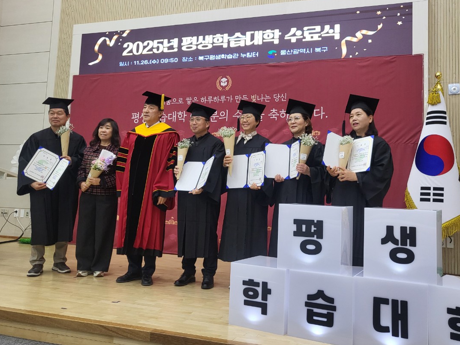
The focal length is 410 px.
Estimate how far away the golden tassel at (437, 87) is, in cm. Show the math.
Edge pixels: (440, 71), (430, 105)
Actual size ≈ 37.4 cm
Size in the image = √((440 - 430)² + (105 - 71)²) = 35 px
Depth = focal length × actual size / size in the image = 410 × 37.4 / 35 = 438.1 cm
